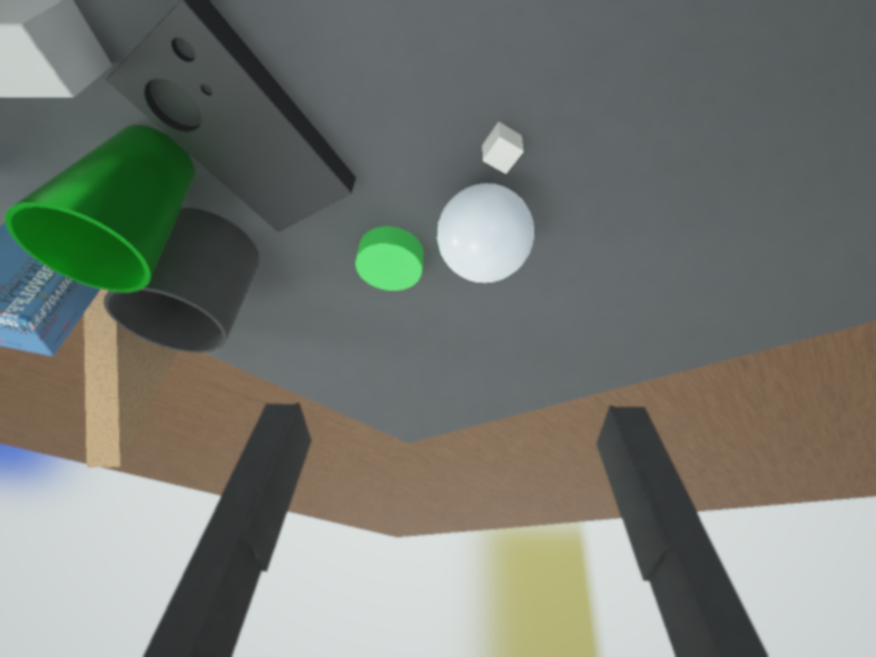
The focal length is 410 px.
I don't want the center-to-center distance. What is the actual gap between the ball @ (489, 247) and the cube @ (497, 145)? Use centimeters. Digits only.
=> 1.0
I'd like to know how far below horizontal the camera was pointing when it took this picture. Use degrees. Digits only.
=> 36
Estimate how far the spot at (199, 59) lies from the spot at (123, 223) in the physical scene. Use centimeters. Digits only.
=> 10.6
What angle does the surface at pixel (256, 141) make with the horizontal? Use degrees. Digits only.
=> 0
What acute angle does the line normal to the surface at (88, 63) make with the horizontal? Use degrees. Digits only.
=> 0
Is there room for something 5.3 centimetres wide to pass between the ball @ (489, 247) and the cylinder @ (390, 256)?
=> no
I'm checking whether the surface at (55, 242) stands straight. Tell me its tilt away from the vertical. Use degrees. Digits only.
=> 6
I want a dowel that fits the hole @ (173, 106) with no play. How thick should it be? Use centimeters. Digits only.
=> 3.3
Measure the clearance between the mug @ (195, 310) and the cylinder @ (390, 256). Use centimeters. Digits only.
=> 9.9
